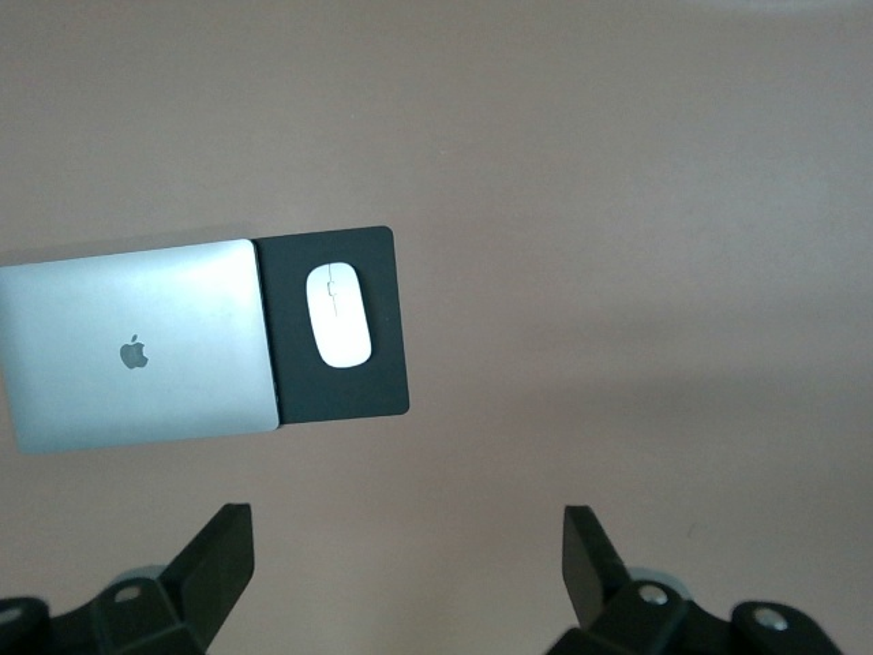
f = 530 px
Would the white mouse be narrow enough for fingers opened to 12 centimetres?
Yes
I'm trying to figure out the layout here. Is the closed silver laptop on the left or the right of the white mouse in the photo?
left
